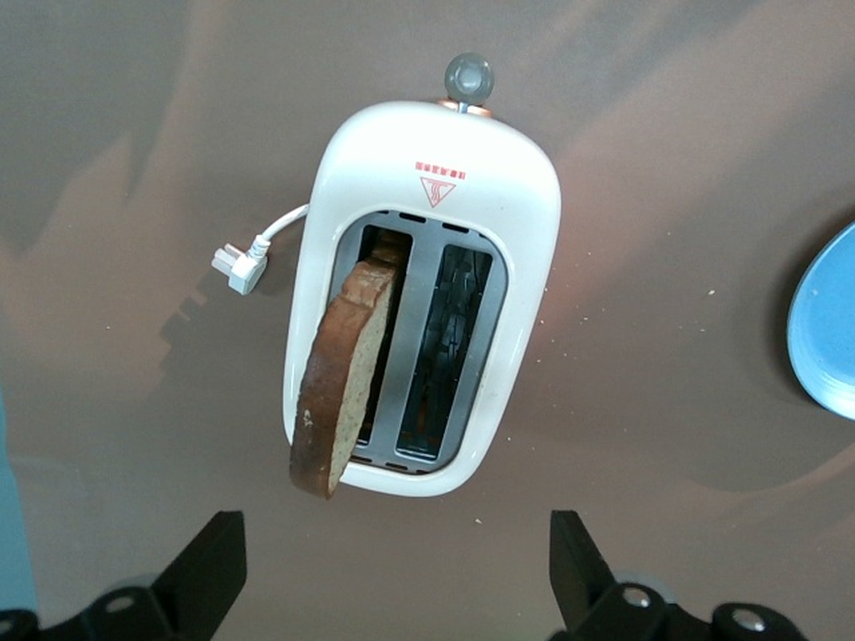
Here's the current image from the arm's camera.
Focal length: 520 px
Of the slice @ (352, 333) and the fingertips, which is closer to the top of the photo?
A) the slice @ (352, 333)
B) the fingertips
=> A
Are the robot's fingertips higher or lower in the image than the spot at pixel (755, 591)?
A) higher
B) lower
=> A
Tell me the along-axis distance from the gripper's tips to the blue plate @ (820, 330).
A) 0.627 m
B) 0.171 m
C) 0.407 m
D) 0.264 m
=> D
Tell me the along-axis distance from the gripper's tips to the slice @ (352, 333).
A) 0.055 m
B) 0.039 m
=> A
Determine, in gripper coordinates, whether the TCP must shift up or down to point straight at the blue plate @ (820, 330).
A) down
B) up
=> B
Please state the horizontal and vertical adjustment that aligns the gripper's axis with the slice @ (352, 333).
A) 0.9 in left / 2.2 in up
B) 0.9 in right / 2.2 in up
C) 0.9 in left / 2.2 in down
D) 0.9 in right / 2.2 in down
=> A
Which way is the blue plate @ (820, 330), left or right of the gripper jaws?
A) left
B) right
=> B
